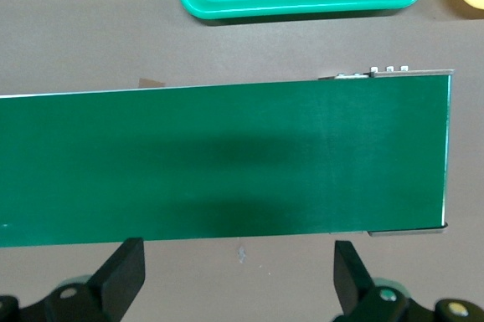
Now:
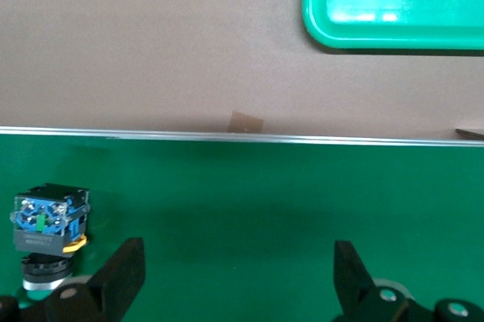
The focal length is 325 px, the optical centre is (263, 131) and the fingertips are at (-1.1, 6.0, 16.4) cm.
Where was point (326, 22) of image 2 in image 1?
[199, 0]
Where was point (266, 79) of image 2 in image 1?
[163, 50]
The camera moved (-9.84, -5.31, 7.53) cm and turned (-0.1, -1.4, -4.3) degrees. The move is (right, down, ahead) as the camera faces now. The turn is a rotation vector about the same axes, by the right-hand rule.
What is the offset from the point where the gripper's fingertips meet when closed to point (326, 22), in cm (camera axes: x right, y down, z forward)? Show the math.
Same point in image 1: (199, 0)
Lens distortion: small
With the camera's turn undone = (199, 0) rotated by (0.1, 1.4, 4.3) degrees = (217, -4)
Parallax in x = 217 - 326 = -109 px
Pixels from centre = 217 - 263 = -46 px
Depth = (focal length * move right - pixels from centre * move ahead) / parallax = (325 * (-9.84) - (-46) * 7.53) / (-109) = (-3198 - (-346.38)) / (-109) = -2851.62 / (-109) = 26.2 cm
Right of the camera = (x - centre x) * depth / focal length = (326 - 263) * 26.2 / 325 = 5.1 cm
Down from the camera = (y - centre y) * depth / focal length = (22 - 131) * 26.2 / 325 = -8.8 cm
Offset = (right, down, depth) - fingertips = (5.1, -8.8, 26.2) - (-1.1, 6.0, 16.4) = (6.2, -14.8, 9.8) cm
Between the fingers? no
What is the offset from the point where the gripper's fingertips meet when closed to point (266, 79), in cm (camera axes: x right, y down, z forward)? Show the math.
Same point in image 1: (163, 50)
Lens distortion: small
With the camera's turn undone = (163, 50) rotated by (0.1, 1.4, 4.3) degrees = (178, 43)
Parallax in x = 178 - 266 = -88 px
Pixels from centre = 178 - 263 = -85 px
Depth = (focal length * move right - pixels from centre * move ahead) / parallax = (325 * (-9.84) - (-85) * 7.53) / (-88) = (-3198 - (-640.05)) / (-88) = -2557.95 / (-88) = 29.1 cm
Right of the camera = (x - centre x) * depth / focal length = (266 - 263) * 29.1 / 325 = 0.3 cm
Down from the camera = (y - centre y) * depth / focal length = (79 - 131) * 29.1 / 325 = -4.7 cm
Offset = (right, down, depth) - fingertips = (0.3, -4.7, 29.1) - (-1.1, 6.0, 16.4) = (1.4, -10.7, 12.7) cm
Between the fingers? no
